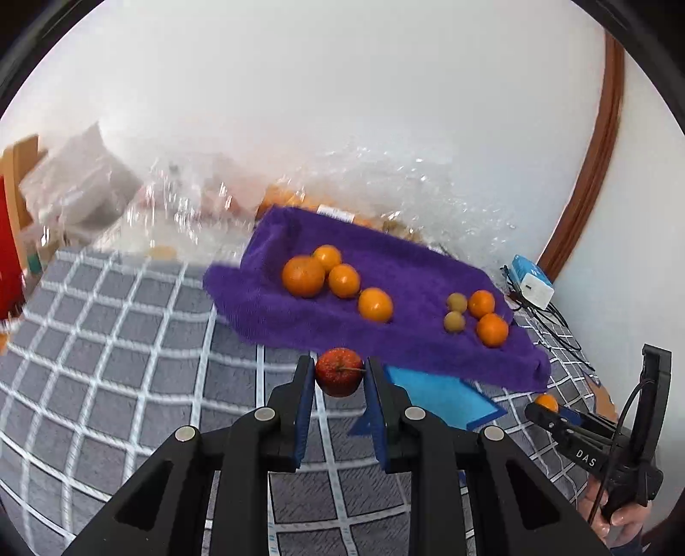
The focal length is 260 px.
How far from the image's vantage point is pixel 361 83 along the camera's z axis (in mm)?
348

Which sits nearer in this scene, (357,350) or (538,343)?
(357,350)

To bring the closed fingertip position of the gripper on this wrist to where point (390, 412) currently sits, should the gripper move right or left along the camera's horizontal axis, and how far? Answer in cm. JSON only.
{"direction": "right", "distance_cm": 1.7}

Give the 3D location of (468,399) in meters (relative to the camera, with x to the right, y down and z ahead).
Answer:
(0.124, 0.099, 0.217)

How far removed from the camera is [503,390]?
0.238 m

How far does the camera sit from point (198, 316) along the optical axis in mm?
197

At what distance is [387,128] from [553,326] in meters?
0.526

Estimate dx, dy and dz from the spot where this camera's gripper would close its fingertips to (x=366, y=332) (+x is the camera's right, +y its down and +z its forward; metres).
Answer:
(0.022, -0.007, 0.073)

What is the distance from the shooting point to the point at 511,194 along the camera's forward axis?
1.611 feet

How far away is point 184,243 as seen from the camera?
0.832 ft

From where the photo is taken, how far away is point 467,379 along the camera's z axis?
0.777ft

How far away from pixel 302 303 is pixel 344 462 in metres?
0.117

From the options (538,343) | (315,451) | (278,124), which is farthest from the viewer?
(278,124)

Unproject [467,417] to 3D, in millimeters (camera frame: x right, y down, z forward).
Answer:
(117, 109, 201)

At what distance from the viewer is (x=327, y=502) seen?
12.0 centimetres

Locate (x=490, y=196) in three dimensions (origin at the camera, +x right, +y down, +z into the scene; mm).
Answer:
(345, -228, 494)

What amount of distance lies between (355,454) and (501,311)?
294 millimetres

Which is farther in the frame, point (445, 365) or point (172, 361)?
point (445, 365)

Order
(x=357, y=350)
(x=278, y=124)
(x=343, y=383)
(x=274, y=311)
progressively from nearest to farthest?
(x=343, y=383) < (x=274, y=311) < (x=357, y=350) < (x=278, y=124)

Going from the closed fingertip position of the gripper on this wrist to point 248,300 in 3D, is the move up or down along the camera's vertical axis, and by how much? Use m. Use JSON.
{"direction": "up", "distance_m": 0.032}

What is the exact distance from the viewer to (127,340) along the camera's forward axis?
0.154 m

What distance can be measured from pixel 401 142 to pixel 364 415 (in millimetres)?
457

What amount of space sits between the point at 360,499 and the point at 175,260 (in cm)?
26.0

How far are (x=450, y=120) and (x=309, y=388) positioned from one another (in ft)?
1.746

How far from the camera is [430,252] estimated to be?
38.4cm

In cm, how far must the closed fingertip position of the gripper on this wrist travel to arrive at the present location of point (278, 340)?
8.3

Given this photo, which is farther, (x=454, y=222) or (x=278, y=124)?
(x=454, y=222)
